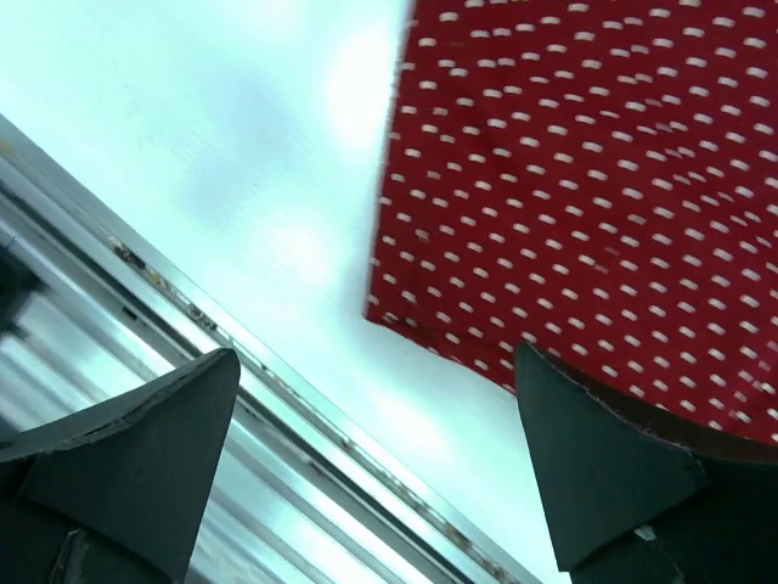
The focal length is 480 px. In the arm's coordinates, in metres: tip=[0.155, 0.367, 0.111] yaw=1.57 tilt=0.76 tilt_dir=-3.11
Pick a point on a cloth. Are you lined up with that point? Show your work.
Cloth: pixel (579, 206)
Where the gripper would land if it went straight down: (387, 316)
Error right in the image ≈ 0.086 m
Error up in the image ≈ 0.049 m
Image right, in the arm's axes = (cos(yaw), sin(yaw)) = (cos(1.57), sin(1.57)) = (0.001, 1.000)
Image up, in the arm's axes = (-sin(yaw), cos(yaw)) = (-1.000, 0.001)
Move = error right × image right + error up × image up = 0.086 × (0.001, 1.000) + 0.049 × (-1.000, 0.001) = (-0.049, 0.086) m
New position = tip + move = (0.155, 0.367) + (-0.049, 0.086) = (0.106, 0.453) m
Distance to move = √((-0.049)² + 0.086²) = 0.099 m
Lined up (within 0.02 m)? 0.099 ≥ 0.02, so no
